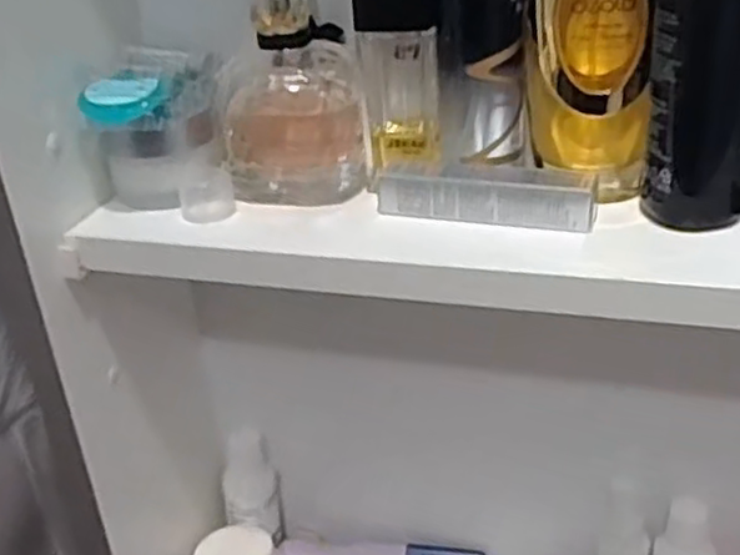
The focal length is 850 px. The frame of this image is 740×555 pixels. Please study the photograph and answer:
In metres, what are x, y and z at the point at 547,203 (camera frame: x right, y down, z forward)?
(0.075, -0.031, 0.358)

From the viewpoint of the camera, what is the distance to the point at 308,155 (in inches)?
16.50

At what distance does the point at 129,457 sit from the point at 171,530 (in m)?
0.08

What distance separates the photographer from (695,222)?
35.2 cm

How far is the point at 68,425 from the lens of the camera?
0.42m

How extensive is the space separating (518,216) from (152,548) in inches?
11.85

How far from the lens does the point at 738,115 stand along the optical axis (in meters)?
0.33

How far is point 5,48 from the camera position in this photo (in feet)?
1.15

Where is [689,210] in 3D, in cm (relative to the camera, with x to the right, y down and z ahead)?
(13.1, -2.8, 34.8)

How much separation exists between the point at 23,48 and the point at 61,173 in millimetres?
60

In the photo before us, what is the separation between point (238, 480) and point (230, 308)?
0.11 m

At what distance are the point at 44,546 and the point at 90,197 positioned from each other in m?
0.41

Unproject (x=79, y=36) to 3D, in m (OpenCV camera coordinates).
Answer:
(-0.135, -0.112, 0.394)

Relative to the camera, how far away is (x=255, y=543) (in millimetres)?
531

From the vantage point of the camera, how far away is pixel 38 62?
371 millimetres

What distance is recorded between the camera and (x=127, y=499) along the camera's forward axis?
473 millimetres

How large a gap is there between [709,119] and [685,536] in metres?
0.25

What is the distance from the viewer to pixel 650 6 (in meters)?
0.33
